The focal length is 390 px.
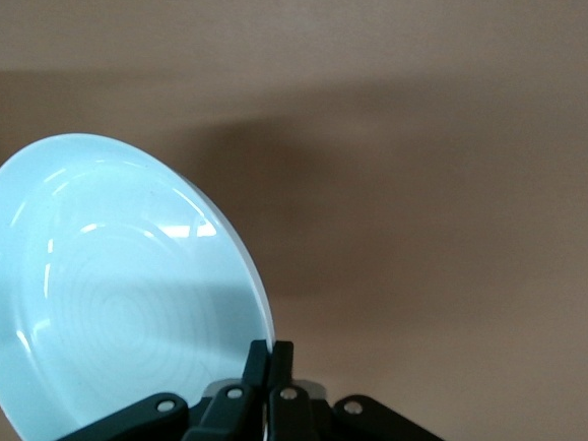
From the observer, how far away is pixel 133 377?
0.691ft

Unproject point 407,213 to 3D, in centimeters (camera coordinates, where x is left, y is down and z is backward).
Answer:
(-11.8, -0.7, -40.7)

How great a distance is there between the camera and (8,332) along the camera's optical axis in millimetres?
215

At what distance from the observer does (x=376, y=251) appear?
42.7 centimetres

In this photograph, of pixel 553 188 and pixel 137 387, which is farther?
pixel 553 188

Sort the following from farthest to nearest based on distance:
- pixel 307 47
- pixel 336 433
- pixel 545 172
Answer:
pixel 545 172, pixel 307 47, pixel 336 433

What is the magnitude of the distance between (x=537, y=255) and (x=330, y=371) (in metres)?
0.277

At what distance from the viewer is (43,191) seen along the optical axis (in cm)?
19.3

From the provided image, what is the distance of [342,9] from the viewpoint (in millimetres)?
338

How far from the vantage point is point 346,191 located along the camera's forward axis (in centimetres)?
40.2

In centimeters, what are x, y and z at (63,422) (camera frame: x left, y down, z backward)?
(12.8, 11.2, -21.8)

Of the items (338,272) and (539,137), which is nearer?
(539,137)

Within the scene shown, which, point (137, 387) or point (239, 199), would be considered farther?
point (239, 199)

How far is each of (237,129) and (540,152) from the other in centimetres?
29.5

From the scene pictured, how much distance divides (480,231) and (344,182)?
15.4cm

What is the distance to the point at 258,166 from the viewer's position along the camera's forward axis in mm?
398

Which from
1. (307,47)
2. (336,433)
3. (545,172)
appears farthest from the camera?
(545,172)

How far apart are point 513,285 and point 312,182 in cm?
25.4

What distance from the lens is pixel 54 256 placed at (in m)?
0.206

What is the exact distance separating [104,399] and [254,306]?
0.114 m

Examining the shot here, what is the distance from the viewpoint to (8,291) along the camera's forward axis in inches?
8.32

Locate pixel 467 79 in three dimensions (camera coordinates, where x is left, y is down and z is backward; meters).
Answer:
(-0.158, -0.128, -0.353)

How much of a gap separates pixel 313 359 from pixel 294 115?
0.980 ft
